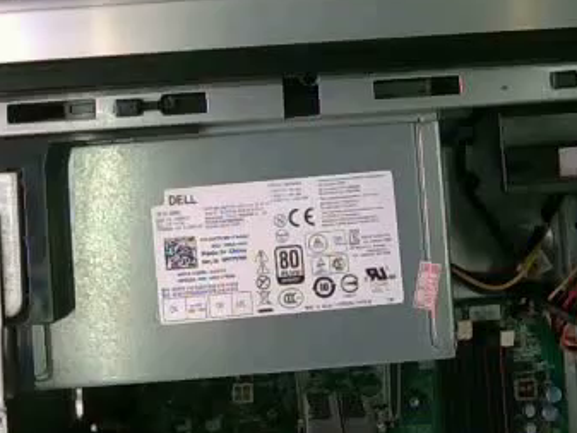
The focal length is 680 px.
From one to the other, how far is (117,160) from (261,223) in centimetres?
5.0

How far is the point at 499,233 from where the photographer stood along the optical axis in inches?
14.44

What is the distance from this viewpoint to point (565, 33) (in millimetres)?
207

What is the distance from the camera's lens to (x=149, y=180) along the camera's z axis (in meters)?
0.21

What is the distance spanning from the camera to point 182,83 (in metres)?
0.20

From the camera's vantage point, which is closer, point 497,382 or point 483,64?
point 483,64

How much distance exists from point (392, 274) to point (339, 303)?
1.9 cm

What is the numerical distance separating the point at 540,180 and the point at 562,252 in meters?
0.16

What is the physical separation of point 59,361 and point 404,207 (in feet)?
0.39

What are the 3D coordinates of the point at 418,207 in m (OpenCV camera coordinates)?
(0.042, -0.003, 0.217)

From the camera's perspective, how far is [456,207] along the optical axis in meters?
0.37

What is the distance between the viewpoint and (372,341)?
0.22 meters

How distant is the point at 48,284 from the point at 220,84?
8.0cm

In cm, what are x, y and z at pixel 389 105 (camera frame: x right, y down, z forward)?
(3.1, -3.4, 20.7)

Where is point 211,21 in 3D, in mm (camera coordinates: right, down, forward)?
(-43, -109, 371)

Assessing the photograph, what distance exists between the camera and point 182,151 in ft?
0.70

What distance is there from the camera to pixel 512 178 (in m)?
0.22

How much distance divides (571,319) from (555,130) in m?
0.14

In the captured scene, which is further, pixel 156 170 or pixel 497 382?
pixel 497 382

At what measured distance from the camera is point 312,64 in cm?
20.4
